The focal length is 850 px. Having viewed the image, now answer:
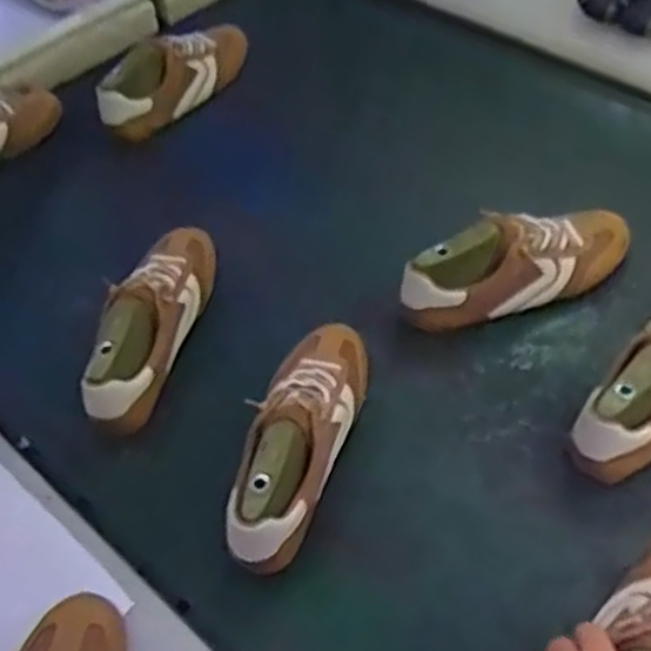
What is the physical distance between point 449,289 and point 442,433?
0.15m

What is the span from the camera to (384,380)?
86.0cm

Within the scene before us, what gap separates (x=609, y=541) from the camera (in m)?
0.71

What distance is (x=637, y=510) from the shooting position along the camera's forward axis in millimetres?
727

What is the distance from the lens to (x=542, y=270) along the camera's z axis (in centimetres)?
86.4

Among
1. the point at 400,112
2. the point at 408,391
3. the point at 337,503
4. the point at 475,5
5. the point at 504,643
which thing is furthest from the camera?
the point at 475,5

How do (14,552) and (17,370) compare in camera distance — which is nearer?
(14,552)

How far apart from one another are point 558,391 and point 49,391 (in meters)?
0.48

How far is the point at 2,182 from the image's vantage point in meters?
1.13

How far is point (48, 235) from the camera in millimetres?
1165

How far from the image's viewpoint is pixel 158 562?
2.733 feet

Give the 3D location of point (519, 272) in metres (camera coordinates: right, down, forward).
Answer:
(0.194, -0.053, 0.848)

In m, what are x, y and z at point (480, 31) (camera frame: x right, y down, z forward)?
(0.211, -0.401, 1.172)

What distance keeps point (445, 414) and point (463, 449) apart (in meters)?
0.04

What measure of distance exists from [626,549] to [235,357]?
16.47 inches

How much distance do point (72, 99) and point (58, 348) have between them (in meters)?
0.49

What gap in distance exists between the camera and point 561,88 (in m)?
1.10

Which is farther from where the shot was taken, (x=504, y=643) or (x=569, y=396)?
(x=569, y=396)

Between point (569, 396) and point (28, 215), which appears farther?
point (28, 215)

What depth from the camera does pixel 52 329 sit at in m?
0.83

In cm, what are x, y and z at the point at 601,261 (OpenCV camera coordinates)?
(28.9, -6.7, 89.4)

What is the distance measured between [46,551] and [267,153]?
587 millimetres

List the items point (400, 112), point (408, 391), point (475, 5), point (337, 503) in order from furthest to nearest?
point (475, 5)
point (400, 112)
point (408, 391)
point (337, 503)
